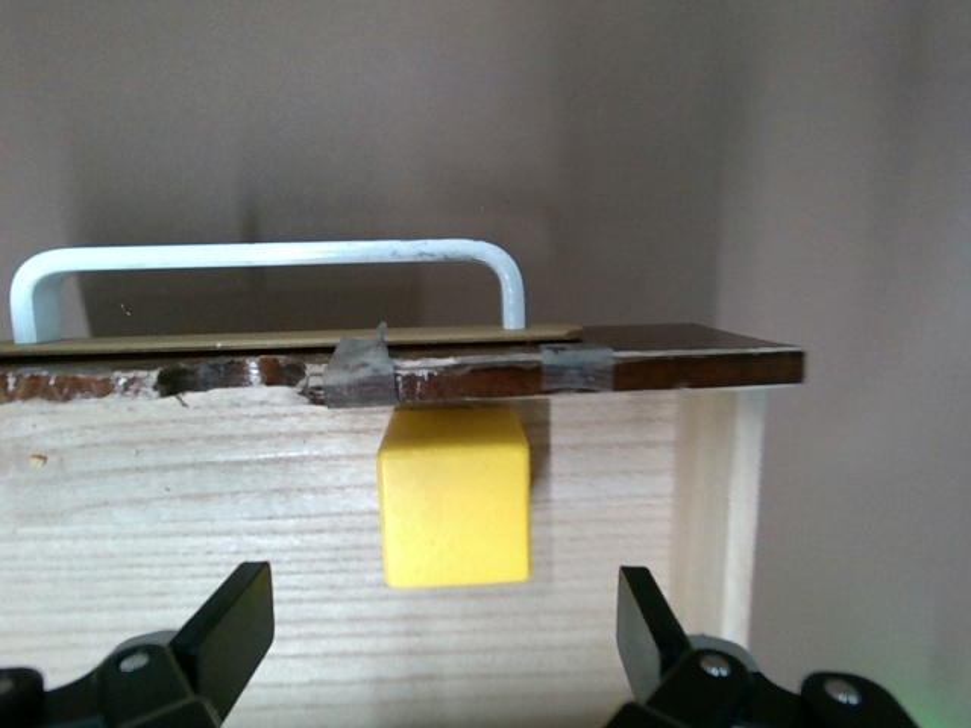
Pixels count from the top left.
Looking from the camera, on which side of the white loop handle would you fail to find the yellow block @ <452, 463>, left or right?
left

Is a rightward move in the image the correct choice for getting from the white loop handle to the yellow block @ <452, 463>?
yes

